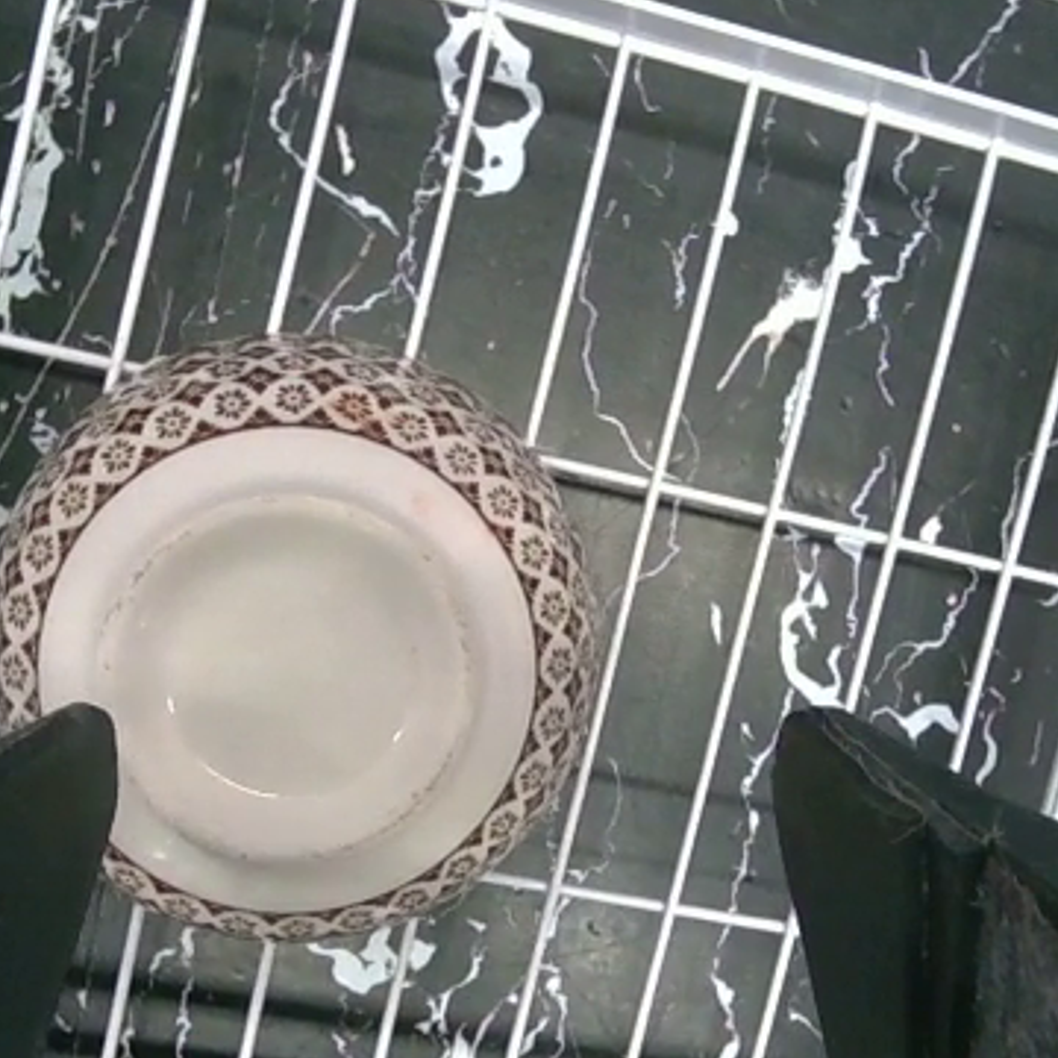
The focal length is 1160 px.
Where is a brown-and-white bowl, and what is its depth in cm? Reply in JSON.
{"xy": [286, 556], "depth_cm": 16.2}
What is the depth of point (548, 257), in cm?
26.9
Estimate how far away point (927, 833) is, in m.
0.100
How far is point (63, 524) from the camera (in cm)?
17.4
